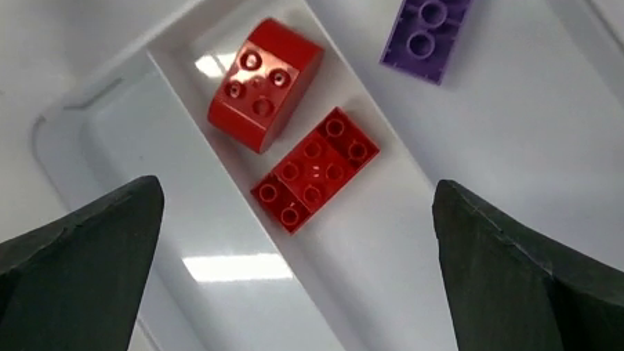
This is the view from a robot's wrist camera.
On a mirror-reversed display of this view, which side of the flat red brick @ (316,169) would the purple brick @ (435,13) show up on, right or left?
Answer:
left
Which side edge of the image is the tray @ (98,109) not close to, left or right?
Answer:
right
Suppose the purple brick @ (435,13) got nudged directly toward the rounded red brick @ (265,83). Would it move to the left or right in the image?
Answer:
left
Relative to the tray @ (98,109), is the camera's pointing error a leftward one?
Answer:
no
